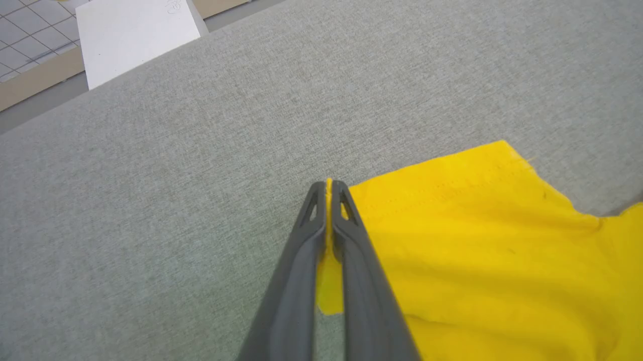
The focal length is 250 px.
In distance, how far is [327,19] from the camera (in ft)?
0.525

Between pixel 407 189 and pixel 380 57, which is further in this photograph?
pixel 380 57

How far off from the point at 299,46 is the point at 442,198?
12.4 cm

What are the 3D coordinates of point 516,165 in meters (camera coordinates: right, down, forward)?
(0.103, -0.004, 0.126)

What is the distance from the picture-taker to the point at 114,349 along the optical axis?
0.108m

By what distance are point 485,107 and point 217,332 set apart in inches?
7.03

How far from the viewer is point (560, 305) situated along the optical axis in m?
0.108

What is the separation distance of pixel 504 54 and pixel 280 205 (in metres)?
0.160

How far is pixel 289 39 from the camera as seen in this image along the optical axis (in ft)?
0.513

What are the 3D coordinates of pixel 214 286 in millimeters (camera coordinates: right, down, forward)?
(-50, 54, 114)

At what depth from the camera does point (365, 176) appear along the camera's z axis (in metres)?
0.126

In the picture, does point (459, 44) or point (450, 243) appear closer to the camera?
point (450, 243)

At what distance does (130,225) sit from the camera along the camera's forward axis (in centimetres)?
12.4

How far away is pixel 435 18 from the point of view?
15.5 centimetres

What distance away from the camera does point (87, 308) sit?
11.4 cm

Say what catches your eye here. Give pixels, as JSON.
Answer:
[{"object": "white board", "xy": [135, 35]}]

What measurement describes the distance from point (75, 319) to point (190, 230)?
2.81 inches
